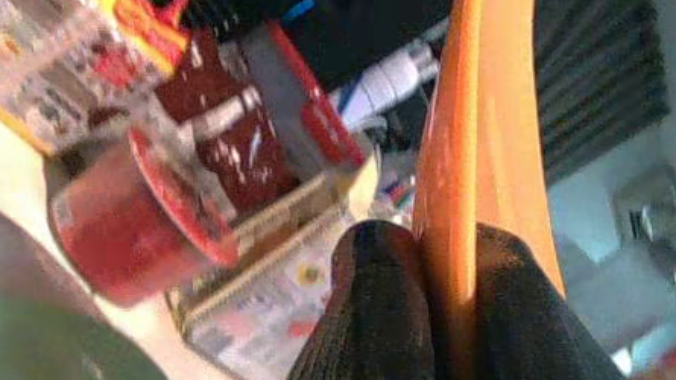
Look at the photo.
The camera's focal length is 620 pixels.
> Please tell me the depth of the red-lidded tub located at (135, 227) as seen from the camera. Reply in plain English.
By my estimate, the red-lidded tub located at (135, 227) is 42.0 centimeters from the camera.
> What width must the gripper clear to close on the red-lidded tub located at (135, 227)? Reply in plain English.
The width of the red-lidded tub located at (135, 227) is 10.6 centimeters.
